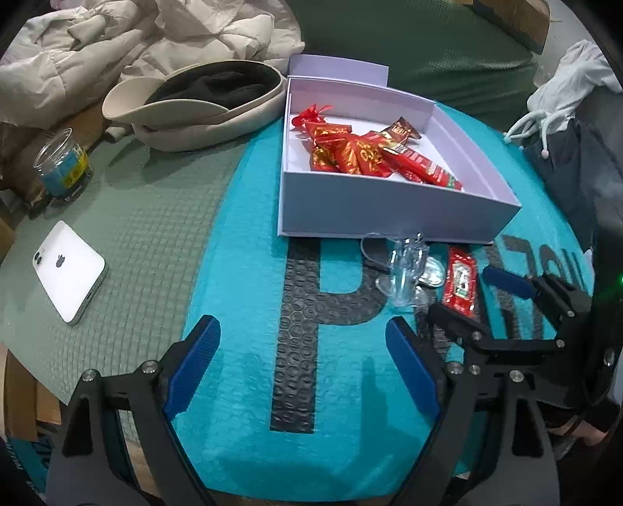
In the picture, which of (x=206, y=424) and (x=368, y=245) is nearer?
(x=206, y=424)

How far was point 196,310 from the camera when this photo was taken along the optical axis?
14.6cm

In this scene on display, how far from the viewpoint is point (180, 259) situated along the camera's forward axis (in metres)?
0.168

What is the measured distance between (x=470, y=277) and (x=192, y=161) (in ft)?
0.991

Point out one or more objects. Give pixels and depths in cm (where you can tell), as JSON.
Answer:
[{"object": "puffy beige coat", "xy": [117, 47]}, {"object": "glass jar", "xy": [62, 167]}, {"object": "tan cap", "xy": [195, 105], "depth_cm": 19.4}, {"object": "green table cover", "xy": [156, 218], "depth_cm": 18.8}, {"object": "white phone", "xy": [70, 271]}]

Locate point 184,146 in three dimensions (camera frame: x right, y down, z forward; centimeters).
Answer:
(-13.7, -12.0, 23.2)

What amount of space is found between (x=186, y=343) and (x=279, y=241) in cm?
11.0

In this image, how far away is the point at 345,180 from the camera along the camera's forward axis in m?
0.138

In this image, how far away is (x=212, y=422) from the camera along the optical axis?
0.348ft

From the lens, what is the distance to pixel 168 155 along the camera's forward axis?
24.1 cm

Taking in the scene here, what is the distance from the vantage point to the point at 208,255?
0.170 meters

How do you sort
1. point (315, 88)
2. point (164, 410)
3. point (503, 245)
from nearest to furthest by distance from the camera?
point (164, 410) → point (503, 245) → point (315, 88)

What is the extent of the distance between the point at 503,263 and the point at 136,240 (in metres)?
0.358

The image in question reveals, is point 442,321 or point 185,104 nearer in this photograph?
point 442,321

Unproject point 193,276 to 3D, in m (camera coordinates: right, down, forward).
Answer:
(-0.080, 0.019, 0.161)

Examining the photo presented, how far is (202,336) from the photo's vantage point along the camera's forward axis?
0.305 ft

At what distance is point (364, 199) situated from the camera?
0.495ft

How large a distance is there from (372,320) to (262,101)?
26.6cm
